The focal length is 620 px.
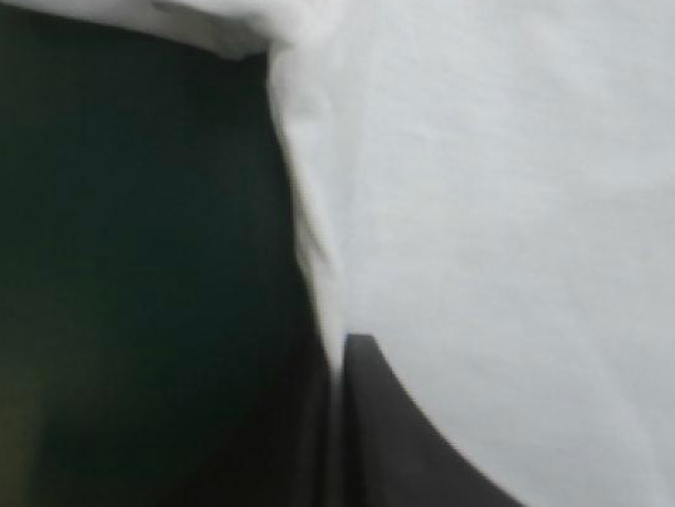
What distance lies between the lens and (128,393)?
0.124 metres

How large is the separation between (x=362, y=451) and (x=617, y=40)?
112 mm

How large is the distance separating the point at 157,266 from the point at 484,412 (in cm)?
7.3

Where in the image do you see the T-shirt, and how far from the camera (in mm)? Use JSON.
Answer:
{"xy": [539, 196], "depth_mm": 137}

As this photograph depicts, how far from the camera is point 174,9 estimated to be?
12.4 centimetres

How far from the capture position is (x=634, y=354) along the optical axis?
5.37 inches

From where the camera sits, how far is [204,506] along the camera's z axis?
67 millimetres

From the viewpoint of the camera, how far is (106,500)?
124 millimetres

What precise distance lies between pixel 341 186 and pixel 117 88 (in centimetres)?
5.0

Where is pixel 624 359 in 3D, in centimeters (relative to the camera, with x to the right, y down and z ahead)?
(6.1, 2.2, 13.6)

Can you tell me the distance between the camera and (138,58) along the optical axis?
0.414 ft

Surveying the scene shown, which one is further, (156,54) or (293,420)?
(156,54)

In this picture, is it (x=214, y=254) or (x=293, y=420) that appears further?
(x=214, y=254)

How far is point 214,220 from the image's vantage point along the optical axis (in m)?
0.127

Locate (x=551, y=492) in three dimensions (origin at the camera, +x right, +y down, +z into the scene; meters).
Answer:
(0.044, 0.049, 0.133)

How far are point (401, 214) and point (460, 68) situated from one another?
3.6cm

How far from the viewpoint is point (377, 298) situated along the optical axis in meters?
0.130
